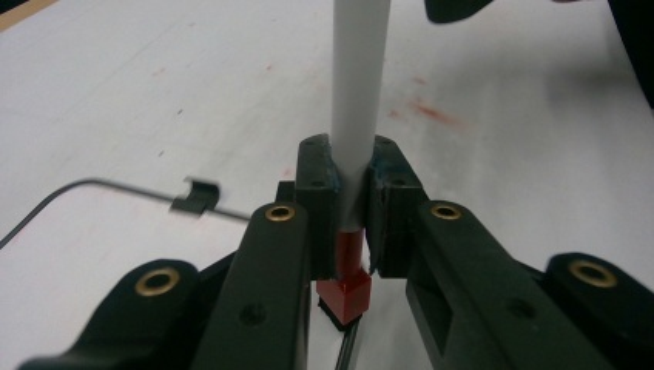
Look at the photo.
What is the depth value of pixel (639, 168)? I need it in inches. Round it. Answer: Approximately 6 inches.
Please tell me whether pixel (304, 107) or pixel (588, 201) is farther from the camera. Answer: I think pixel (304, 107).
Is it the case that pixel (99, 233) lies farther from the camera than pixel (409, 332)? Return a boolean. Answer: True
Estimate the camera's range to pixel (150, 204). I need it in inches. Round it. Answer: 6 inches or so.
